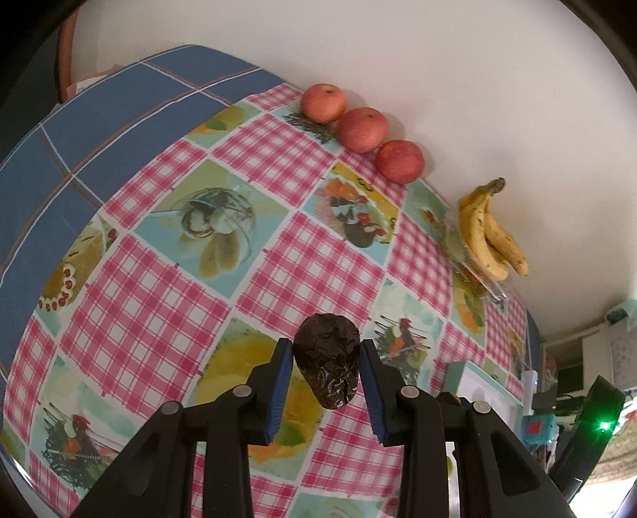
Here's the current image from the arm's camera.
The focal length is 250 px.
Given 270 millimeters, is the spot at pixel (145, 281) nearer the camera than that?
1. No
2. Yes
2.
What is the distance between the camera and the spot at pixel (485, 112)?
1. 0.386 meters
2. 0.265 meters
2.
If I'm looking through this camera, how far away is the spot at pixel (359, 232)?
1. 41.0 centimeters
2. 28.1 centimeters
2.
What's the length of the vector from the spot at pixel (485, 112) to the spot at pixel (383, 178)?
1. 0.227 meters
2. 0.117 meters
1.
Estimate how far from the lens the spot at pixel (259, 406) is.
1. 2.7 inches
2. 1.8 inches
1.
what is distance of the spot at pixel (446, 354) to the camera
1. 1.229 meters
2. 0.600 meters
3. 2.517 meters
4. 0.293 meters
4.
